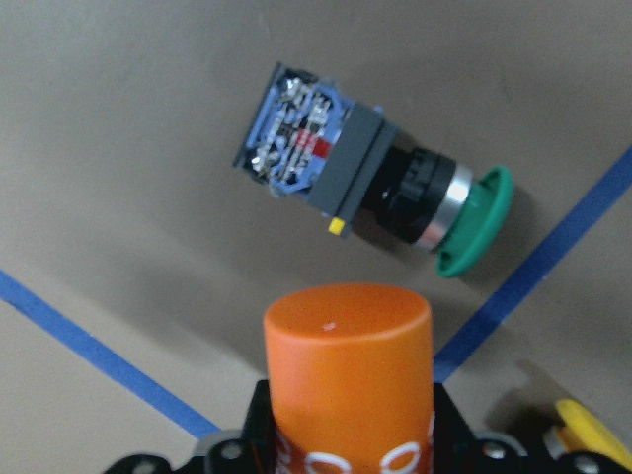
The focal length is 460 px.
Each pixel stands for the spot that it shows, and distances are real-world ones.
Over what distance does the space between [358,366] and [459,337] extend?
0.072 meters

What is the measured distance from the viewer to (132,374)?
7.09 inches

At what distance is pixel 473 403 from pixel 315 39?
14.6 centimetres

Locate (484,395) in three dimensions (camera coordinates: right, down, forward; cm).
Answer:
(6.3, 6.1, 17.6)

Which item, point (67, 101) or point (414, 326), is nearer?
point (414, 326)

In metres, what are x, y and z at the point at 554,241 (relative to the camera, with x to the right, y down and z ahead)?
(0.084, 0.002, 0.164)

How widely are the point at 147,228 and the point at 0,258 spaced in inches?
2.32

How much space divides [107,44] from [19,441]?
16.3 centimetres

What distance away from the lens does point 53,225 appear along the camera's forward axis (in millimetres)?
169

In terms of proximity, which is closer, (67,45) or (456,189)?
(456,189)

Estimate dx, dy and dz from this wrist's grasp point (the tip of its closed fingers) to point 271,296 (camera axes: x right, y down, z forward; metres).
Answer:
(-0.030, -0.036, 0.011)

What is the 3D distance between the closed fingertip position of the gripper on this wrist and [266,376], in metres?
0.038

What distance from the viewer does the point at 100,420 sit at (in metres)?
0.185

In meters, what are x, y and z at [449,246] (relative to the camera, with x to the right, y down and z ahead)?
(0.039, 0.003, 0.137)

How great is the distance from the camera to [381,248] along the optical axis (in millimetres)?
166

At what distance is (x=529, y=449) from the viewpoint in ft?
0.564

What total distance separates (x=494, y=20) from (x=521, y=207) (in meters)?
0.064

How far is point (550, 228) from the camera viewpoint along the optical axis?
16.3 cm

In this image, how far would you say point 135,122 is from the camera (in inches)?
6.33

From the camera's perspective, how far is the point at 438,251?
151mm

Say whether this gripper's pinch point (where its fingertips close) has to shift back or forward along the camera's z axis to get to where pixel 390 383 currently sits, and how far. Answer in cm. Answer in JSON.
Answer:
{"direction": "back", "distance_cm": 4.4}

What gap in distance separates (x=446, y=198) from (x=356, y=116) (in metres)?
0.035

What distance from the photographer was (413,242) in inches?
5.51

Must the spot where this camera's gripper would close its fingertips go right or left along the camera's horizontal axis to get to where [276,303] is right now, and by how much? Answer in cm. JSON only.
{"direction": "left", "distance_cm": 2.5}

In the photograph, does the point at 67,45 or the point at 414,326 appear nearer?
the point at 414,326
